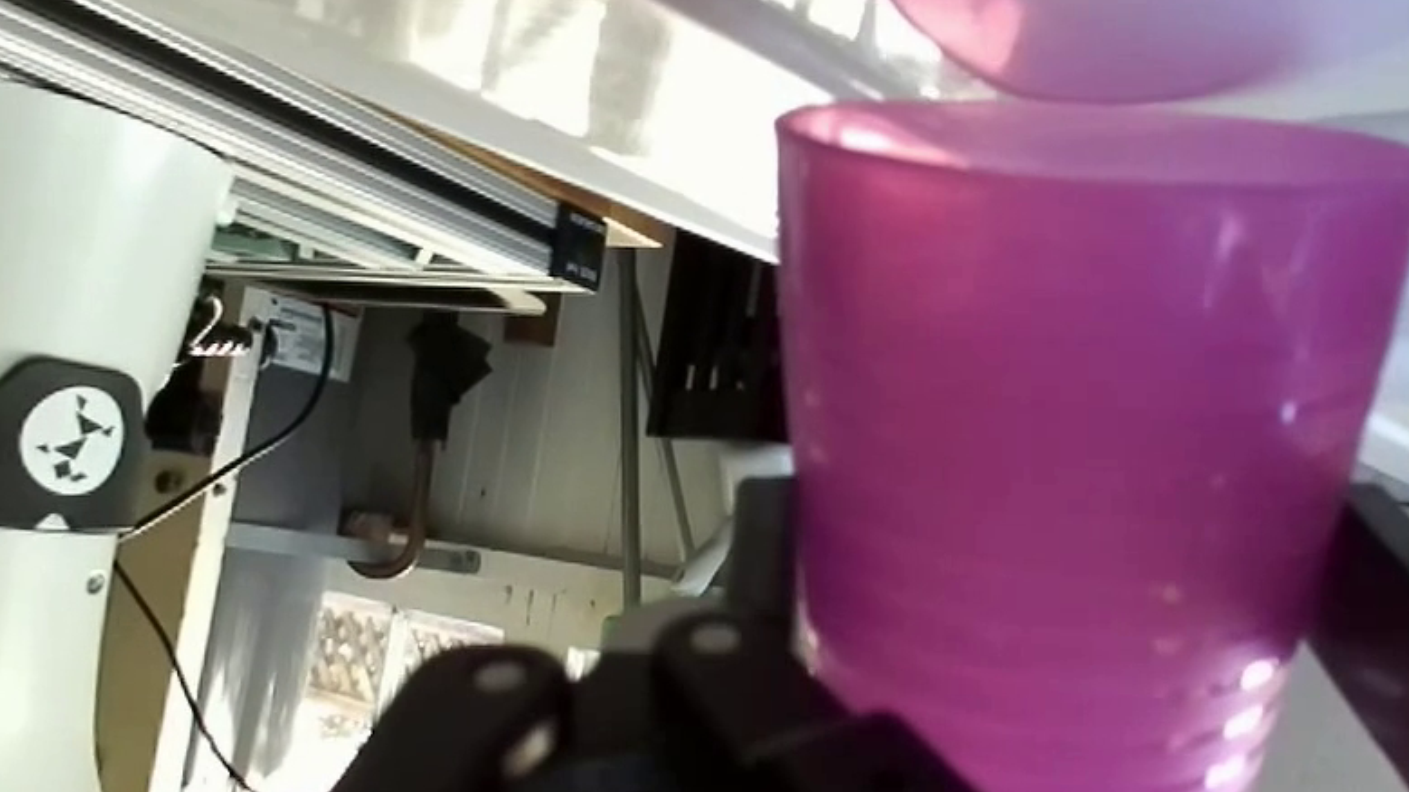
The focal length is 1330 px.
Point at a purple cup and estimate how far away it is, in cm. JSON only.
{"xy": [1093, 282], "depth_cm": 12.2}
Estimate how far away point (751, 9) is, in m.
0.175
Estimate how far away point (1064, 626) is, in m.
0.139
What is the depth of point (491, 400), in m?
2.094
